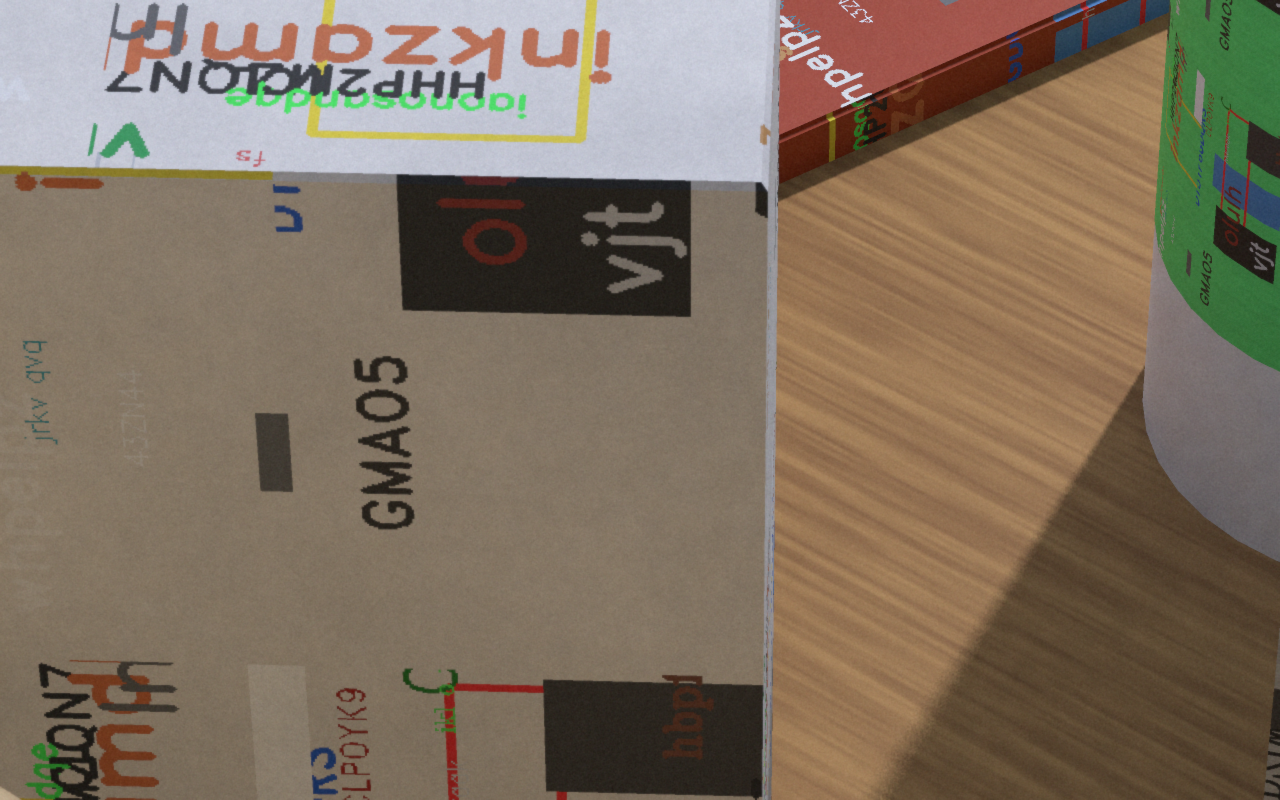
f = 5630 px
Could you check if point column 679, row 636 is closer to the camera than 0.36 m?
no

How far back from the lens is point column 881, row 200? Tell me briefly.
0.995 m from the camera.

For this image, is the camera closer to point column 475, row 732 or not, when compared with point column 774, row 675?
yes

What's farther from the viewpoint: point column 1266, row 70 or point column 868, row 75? Answer in a sentence.
Point column 868, row 75 lies farther out.

Would you say point column 728, row 590 sits under 0.5 m away from the camera?
no

how far is point column 881, row 200 from point column 728, row 590 in real life
Answer in a sentence.
My estimate is 0.309 m.

How far would I have to move to get from point column 1266, row 70 to point column 475, row 732 in a straight line? Tell me briefly.
About 0.214 m apart.

